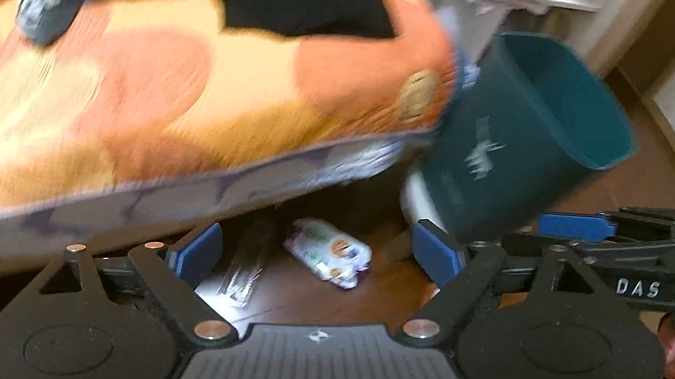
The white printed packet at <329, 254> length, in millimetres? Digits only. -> 156
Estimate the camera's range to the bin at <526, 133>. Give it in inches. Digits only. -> 14.2
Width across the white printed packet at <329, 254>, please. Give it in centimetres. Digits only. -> 9.8
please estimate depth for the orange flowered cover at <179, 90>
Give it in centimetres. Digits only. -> 34.2
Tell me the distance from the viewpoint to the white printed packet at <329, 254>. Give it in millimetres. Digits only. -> 651
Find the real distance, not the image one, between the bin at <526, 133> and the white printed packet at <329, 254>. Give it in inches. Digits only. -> 16.8
